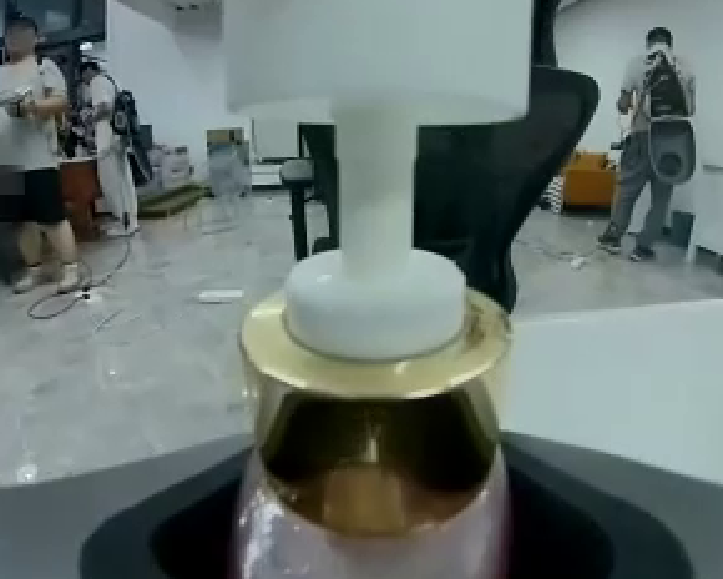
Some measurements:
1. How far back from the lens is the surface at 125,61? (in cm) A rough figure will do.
Approx. 438 centimeters
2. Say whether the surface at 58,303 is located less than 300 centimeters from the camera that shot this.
Yes
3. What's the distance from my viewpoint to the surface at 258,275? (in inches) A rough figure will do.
Approx. 89 inches
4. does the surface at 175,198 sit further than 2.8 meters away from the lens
Yes
